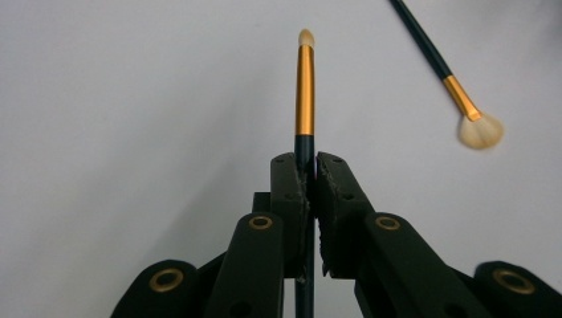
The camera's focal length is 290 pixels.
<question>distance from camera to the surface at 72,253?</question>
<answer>16.5 cm</answer>
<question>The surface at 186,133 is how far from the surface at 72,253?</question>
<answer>9.6 cm</answer>
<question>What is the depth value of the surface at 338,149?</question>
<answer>18.8 cm</answer>
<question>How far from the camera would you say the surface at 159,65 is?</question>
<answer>20.2 cm</answer>
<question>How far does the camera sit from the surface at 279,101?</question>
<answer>19.6 cm</answer>
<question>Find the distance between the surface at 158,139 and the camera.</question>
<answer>18.6 cm</answer>
